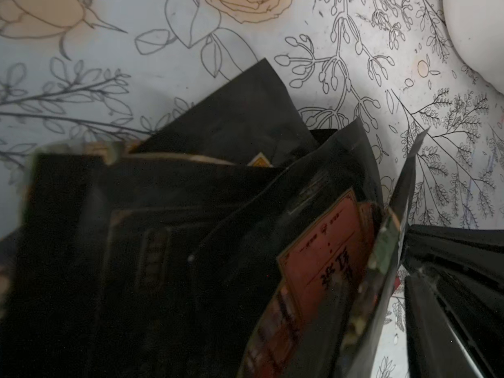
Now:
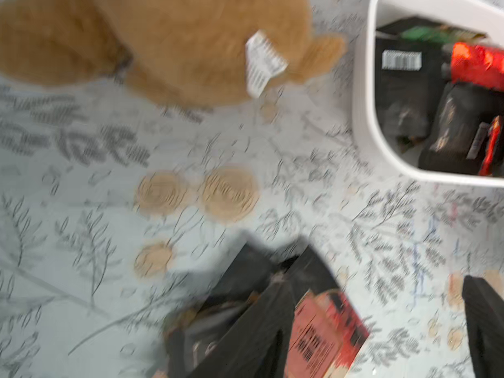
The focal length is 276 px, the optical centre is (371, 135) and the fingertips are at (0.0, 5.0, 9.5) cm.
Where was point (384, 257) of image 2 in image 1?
[436, 183]
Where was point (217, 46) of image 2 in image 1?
out of view
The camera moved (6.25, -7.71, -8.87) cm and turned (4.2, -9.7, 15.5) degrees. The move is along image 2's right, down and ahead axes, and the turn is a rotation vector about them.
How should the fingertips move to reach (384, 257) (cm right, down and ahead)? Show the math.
Same point in image 1: (436, 183)
Lens distortion: small
Without the rotation = (436, 183) rotated by (-4.2, 9.7, -15.5) degrees = (503, 180)
Shift in x = 503 - 384 = 119 px
Pixels from centre = 503 - 371 = 132 px
Depth = (focal length · move right - pixels from centre · move ahead) / shift = (276 · 6.25 - 132 · (-8.87)) / 119 = (1725 - (-1170.84)) / 119 = 2895.84 / 119 = 24.3 cm
Right of the camera ≈ 1.1 cm
Down from the camera ≈ 10.1 cm
Offset = (right, down, depth) - fingertips = (1.1, 10.1, 24.3) - (0.0, 5.0, 9.5) = (1.1, 5.1, 14.8) cm
Between the fingers? no
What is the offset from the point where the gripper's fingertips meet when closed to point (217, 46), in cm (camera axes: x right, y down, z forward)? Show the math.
Same point in image 1: out of view, so can't triangulate
Estimated depth ≈ 13.0 cm
Right of the camera ≈ -7.3 cm
Down from the camera ≈ -3.9 cm
Offset = (right, down, depth) - fingertips = (-7.3, -3.9, 13.0) - (0.0, 5.0, 9.5) = (-7.3, -8.9, 3.5) cm
Between the fingers? no
